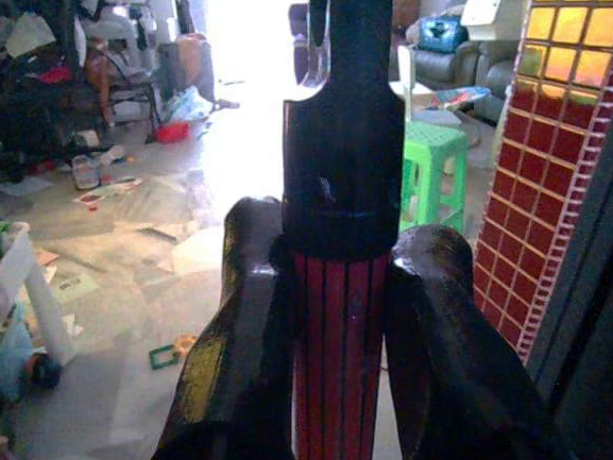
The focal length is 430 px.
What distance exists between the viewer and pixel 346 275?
8.0 cm

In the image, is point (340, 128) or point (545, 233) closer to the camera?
point (340, 128)

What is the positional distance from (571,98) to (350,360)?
0.61 metres

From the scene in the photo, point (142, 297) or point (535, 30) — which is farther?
point (142, 297)

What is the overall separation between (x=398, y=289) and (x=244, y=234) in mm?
34

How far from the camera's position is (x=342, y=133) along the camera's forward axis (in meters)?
0.07

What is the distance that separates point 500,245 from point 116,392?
2.972 ft

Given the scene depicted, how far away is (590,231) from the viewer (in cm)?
62.6

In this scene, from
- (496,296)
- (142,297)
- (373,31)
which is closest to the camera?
(373,31)

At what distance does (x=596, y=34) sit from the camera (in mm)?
522

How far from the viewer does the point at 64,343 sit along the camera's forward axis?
3.555 feet

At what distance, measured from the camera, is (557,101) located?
1.930 ft

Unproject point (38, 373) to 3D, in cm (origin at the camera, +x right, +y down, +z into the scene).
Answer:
(-63.4, 34.0, 102.1)

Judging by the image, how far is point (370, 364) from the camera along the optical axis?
0.310ft

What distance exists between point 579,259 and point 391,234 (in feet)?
2.29

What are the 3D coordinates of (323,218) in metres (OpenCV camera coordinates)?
(0.003, -0.002, 0.075)

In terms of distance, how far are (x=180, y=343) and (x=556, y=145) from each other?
3.203 ft

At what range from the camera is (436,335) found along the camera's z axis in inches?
2.60

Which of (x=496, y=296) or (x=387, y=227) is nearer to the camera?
(x=387, y=227)

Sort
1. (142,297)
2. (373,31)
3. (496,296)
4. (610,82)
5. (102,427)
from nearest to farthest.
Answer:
(373,31), (610,82), (496,296), (102,427), (142,297)

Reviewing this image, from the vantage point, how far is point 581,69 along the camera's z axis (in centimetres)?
54.6

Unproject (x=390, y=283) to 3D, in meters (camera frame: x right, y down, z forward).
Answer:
(0.016, 0.010, 0.084)

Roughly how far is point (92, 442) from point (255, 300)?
1.05 meters
